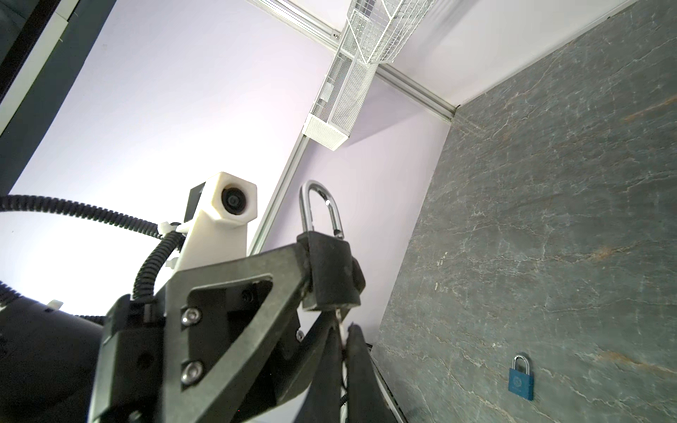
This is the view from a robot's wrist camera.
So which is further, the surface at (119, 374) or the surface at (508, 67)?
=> The surface at (508, 67).
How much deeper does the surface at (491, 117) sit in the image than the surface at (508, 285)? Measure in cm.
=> 19 centimeters.
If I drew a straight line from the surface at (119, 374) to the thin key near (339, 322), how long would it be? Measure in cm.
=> 9 centimeters.
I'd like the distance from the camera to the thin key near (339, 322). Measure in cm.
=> 10 centimeters.
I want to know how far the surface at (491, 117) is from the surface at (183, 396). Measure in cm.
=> 66 centimeters.
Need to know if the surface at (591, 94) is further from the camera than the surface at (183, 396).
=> Yep.
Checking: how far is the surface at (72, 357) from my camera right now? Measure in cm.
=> 13 centimeters.
